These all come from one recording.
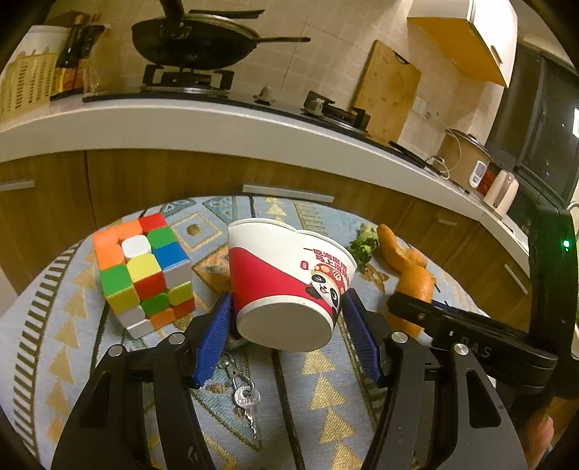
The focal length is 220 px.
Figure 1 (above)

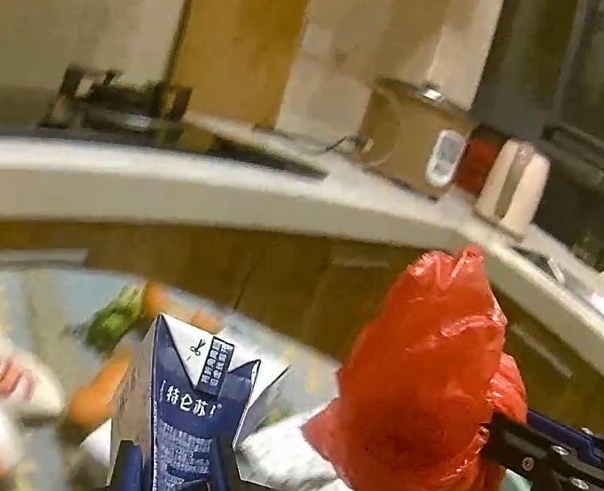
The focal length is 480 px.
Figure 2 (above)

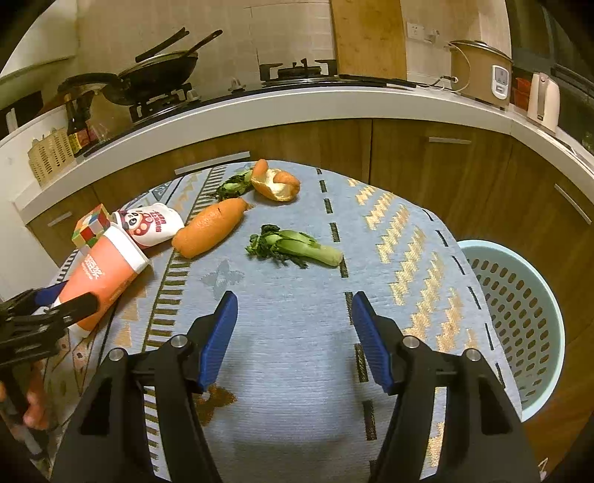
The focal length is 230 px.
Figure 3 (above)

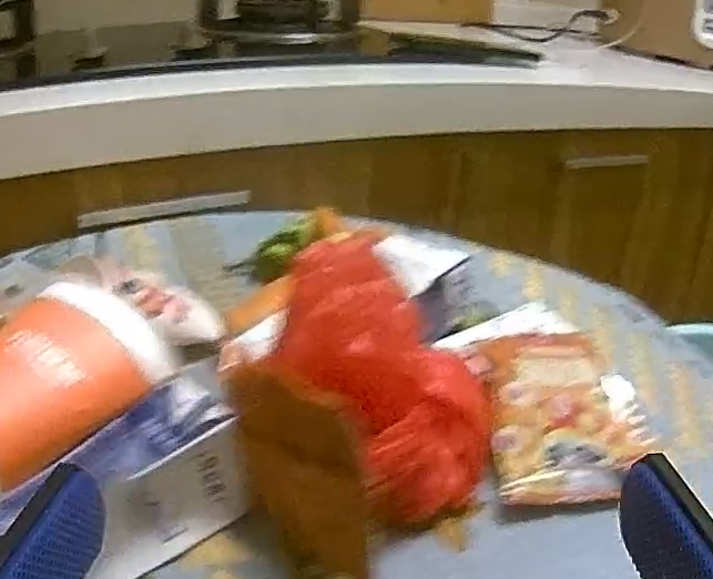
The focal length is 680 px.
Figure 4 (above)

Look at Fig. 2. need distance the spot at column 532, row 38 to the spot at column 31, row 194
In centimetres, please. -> 163.4 centimeters or so.
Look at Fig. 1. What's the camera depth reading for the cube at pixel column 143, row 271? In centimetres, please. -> I'd estimate 10.0 centimeters.
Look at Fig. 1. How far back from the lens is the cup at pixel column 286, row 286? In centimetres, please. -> Maybe 9.7 centimeters.
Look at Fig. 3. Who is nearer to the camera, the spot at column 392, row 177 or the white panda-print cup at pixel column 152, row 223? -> The white panda-print cup at pixel column 152, row 223, I think.
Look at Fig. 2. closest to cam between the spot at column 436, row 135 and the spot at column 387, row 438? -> The spot at column 387, row 438 is the nearer one.
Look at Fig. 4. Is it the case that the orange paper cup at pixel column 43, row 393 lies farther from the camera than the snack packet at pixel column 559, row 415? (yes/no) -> No
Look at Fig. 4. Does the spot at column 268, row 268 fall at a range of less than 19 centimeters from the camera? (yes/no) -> No
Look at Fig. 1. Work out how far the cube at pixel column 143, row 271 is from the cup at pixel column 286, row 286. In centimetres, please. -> Approximately 7.7 centimeters.
